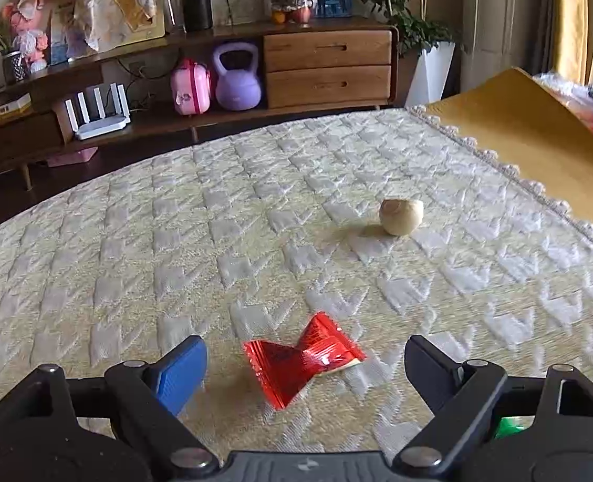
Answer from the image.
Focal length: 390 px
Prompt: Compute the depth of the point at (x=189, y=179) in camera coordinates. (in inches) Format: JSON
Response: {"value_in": 13.8}

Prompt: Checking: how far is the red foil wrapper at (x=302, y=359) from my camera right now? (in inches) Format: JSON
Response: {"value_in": 6.6}

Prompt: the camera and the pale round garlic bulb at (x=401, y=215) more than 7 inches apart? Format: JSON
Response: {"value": true}

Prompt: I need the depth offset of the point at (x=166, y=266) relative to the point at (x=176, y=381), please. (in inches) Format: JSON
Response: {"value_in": 5.7}

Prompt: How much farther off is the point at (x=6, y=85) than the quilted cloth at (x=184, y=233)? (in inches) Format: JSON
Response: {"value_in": 37.6}

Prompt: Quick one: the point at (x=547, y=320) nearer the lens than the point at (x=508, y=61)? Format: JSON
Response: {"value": true}

